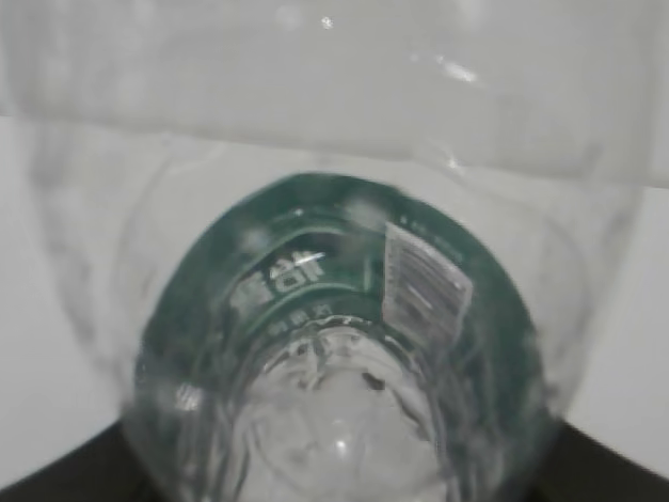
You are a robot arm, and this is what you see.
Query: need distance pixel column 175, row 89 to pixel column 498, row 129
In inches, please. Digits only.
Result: 12.3
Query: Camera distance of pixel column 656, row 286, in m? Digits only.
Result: 0.392
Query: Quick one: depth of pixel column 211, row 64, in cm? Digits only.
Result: 48.8
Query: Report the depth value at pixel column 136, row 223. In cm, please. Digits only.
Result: 44.5
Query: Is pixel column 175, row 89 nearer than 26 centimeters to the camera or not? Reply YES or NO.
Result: NO.
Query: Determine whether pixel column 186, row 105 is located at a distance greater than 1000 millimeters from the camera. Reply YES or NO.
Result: NO.
